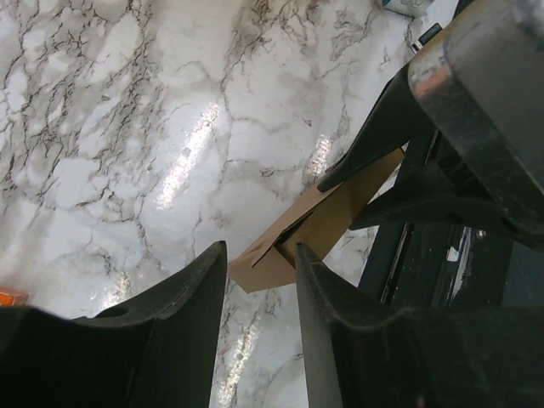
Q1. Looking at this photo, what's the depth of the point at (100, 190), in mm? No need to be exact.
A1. Approx. 264 mm

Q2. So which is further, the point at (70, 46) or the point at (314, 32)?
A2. The point at (314, 32)

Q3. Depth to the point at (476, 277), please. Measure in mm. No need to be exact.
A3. Approx. 347 mm

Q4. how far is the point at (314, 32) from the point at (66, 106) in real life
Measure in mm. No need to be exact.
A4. Approx. 250 mm

